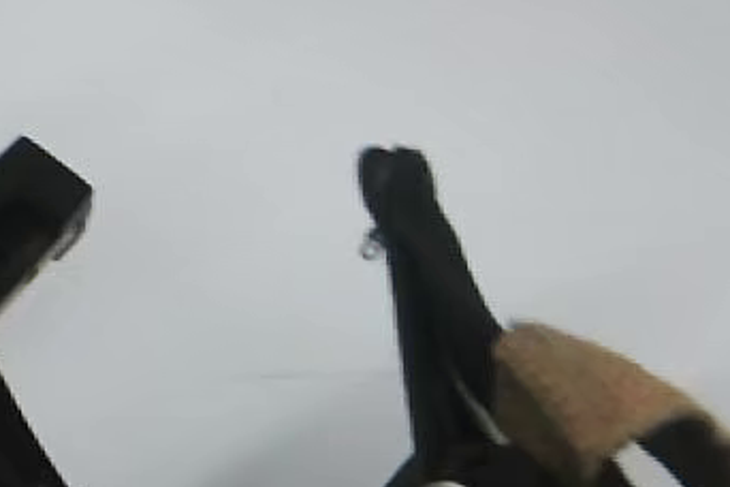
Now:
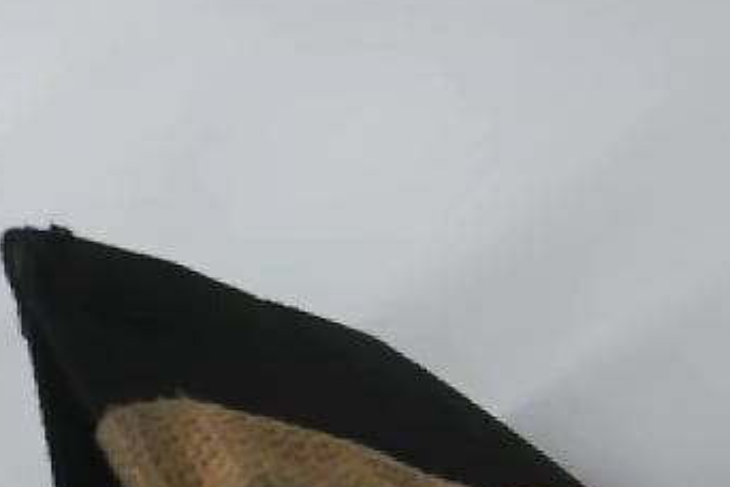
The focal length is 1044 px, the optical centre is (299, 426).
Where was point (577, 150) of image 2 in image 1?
[568, 228]
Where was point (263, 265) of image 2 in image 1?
[254, 290]
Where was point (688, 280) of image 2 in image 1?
[676, 350]
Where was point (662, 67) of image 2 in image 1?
[643, 171]
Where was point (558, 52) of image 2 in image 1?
[546, 143]
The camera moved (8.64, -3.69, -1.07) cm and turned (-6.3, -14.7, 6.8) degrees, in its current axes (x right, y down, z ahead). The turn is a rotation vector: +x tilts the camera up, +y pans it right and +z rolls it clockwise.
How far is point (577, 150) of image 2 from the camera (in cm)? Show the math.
In image 1: (568, 228)
Lens distortion: small
Corrected for the turn = (568, 228) rotated by (6.3, 14.7, -6.8) degrees = (857, 25)
Parallax in x = 857 - 577 = 280 px
Pixels from centre = 857 - 299 = 558 px
Depth = (focal length · move right - pixels from centre · move ahead) / parallax = (1044 · 8.64 - 558 · (-1.07)) / 280 = (9020.16 - (-597.06)) / 280 = 9617.22 / 280 = 34.3 cm
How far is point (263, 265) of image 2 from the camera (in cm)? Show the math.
In image 1: (254, 290)
Lens distortion: small
Corrected for the turn = (254, 290) rotated by (6.3, 14.7, -6.8) degrees = (503, 157)
Parallax in x = 503 - 263 = 240 px
Pixels from centre = 503 - 299 = 204 px
Depth = (focal length · move right - pixels from centre · move ahead) / parallax = (1044 · 8.64 - 204 · (-1.07)) / 240 = (9020.16 - (-218.28)) / 240 = 9238.44 / 240 = 38.5 cm
